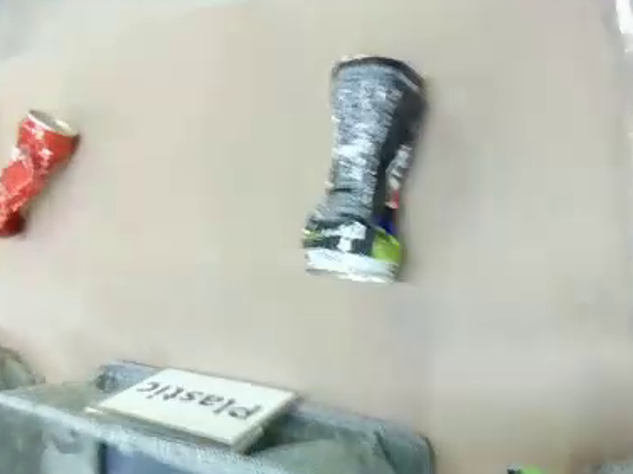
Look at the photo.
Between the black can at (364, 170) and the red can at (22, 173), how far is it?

Around 338 millimetres.

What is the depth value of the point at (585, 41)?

Approximately 338 millimetres.

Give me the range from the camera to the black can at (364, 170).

Its depth is about 338 millimetres.

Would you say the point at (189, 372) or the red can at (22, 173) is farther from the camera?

It's the red can at (22, 173).

